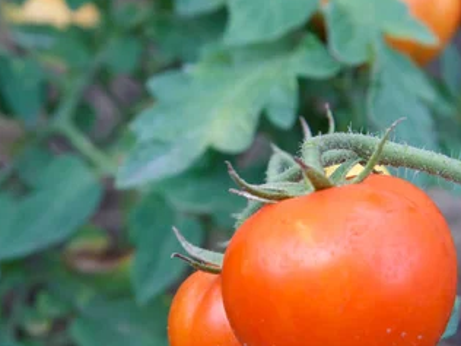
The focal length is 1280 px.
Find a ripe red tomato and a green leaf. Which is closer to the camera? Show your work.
Ripe red tomato: at (339, 281), depth ≈ 33.9 cm
Green leaf: at (219, 108), depth ≈ 53.7 cm
Compare the depths: 33.9 < 53.7
Closer: ripe red tomato
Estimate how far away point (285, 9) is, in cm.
54.9
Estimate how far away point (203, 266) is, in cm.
38.1
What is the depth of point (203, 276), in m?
0.387
